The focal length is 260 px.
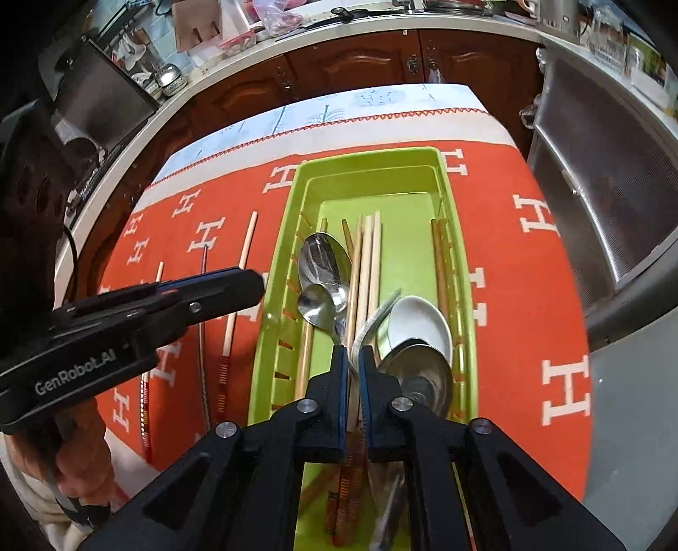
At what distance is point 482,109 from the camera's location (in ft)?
0.881

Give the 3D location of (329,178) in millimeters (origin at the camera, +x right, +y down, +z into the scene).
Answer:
(-18, -98, 211)

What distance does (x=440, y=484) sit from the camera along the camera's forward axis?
4.6 cm

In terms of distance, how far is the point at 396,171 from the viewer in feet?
0.651

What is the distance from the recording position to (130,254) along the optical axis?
0.313 m

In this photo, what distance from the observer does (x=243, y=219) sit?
25.6 centimetres

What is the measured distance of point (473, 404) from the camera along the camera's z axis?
10.0 centimetres

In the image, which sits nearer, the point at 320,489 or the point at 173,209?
the point at 320,489

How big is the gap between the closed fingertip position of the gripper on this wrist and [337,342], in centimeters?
4.0

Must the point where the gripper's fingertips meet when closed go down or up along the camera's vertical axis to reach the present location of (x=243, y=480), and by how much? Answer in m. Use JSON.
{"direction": "down", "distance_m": 0.019}

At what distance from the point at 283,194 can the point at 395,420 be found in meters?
0.246

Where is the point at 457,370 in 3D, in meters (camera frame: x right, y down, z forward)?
(0.057, 0.042, 0.125)

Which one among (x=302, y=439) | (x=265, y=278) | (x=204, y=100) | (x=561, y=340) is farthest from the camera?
(x=204, y=100)

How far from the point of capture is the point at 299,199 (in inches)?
7.65

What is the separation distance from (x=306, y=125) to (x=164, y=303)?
355mm

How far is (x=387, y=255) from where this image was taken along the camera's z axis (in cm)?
19.4

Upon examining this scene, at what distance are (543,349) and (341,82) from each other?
2.577 ft

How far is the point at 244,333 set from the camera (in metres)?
0.198

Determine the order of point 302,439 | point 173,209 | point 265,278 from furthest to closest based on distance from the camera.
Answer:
point 173,209 → point 265,278 → point 302,439

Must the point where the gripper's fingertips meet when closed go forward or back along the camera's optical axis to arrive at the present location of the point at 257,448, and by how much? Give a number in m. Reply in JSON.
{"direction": "back", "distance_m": 0.066}

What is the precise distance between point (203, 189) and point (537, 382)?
0.435 m

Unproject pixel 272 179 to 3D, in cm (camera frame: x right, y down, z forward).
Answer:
(-9.0, -12.9, 27.4)

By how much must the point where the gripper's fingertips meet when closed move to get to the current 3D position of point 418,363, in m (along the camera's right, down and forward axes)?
(0.035, 0.002, 0.001)

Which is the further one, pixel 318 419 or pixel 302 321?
pixel 302 321

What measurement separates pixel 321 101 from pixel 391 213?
1.020 ft

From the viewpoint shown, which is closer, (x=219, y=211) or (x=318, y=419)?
(x=318, y=419)

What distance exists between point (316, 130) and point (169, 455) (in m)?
0.416
